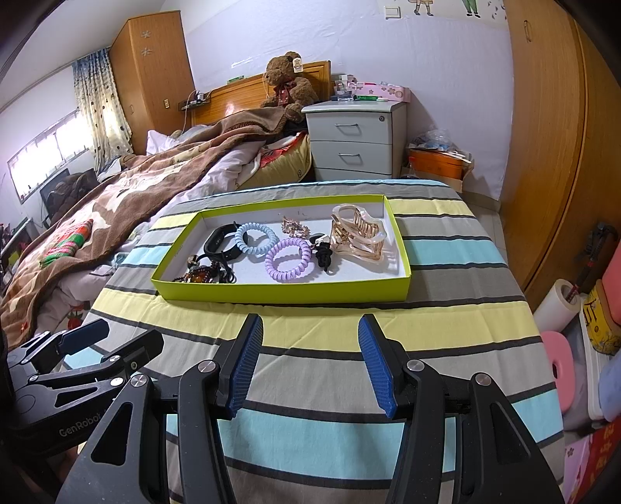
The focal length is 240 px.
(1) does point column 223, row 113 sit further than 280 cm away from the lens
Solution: no
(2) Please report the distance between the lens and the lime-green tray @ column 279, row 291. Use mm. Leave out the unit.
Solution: 211
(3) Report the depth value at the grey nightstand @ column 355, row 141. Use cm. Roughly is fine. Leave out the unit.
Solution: 92
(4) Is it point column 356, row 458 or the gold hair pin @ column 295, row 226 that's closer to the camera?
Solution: point column 356, row 458
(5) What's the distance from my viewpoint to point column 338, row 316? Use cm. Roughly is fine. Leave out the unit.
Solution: 21
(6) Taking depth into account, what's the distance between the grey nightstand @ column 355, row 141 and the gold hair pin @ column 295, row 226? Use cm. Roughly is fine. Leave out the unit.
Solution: 80
